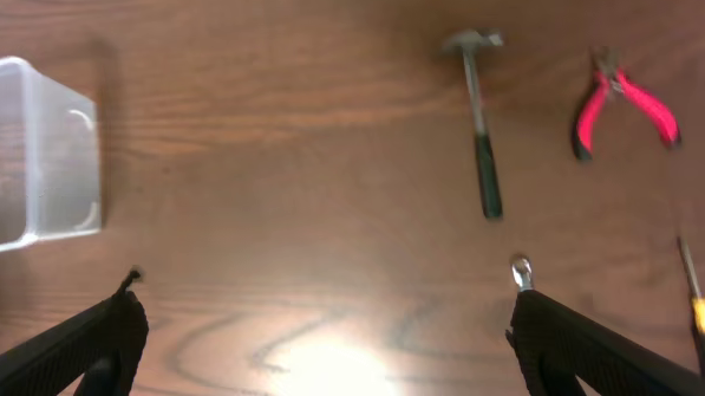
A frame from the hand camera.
[request] Hand placement for shoving the pliers at pixel (613, 83) toward the gripper: left or right side of it, from the camera's view?
[reply] right
[request] To slide the black handle at pixel (487, 166) away from the pliers at pixel (613, 83), which way do I push it, right or left, from the camera's view?
[reply] left
[request] If you covered the left half of this photo with your hand, would most of the black handle at pixel (487, 166) still be visible?
[reply] yes
